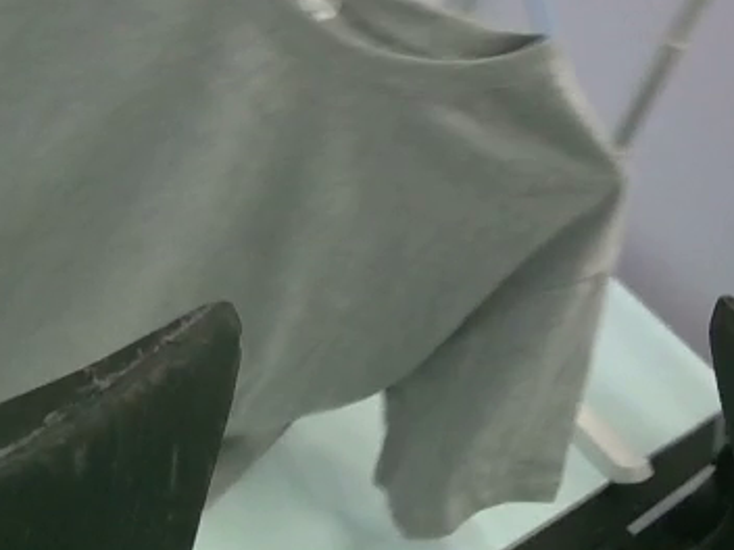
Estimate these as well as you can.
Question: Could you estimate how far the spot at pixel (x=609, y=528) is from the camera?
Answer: approximately 696 mm

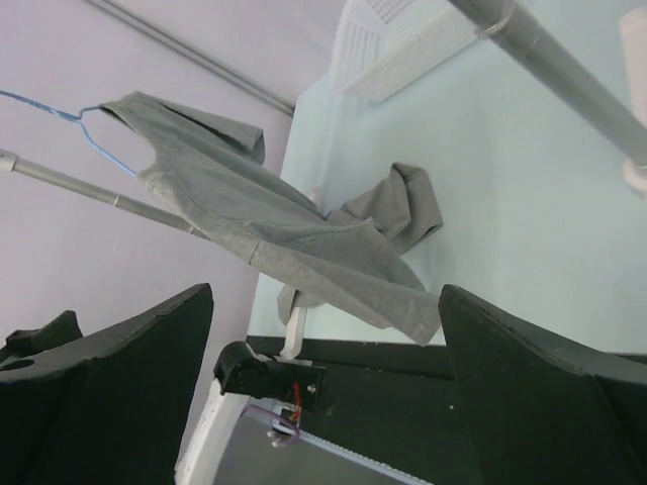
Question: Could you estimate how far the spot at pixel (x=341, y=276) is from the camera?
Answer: approximately 368 mm

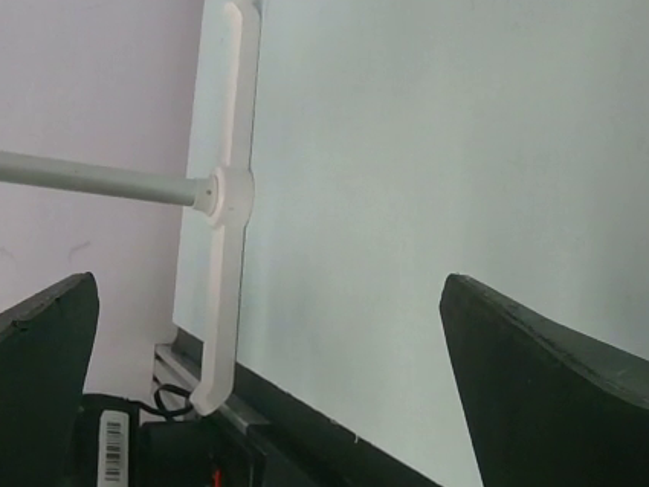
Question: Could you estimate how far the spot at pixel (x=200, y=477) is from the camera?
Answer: approximately 480 mm

